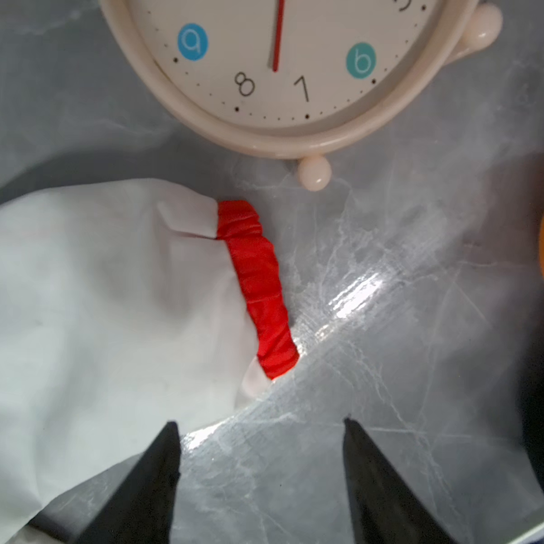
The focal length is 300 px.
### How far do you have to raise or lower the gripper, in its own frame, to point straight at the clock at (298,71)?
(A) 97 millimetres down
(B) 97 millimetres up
B

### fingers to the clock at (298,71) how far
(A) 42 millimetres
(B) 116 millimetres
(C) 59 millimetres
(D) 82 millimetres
B

